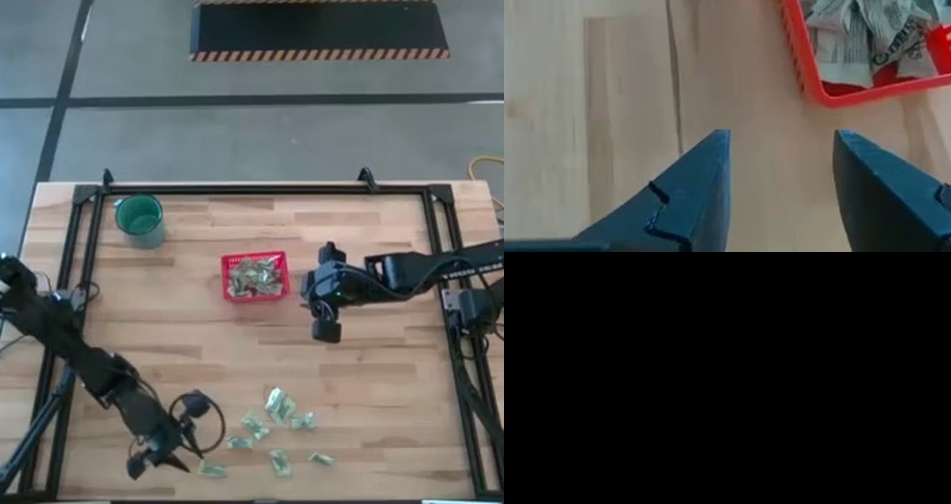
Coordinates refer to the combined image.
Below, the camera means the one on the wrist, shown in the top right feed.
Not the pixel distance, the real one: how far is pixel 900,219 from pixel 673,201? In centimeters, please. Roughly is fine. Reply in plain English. Straight-line distance, pixel 900,219 to pixel 673,201: 4 centimeters.
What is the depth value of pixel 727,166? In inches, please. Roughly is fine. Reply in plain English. The distance between the lens and pixel 727,166 is 4 inches.
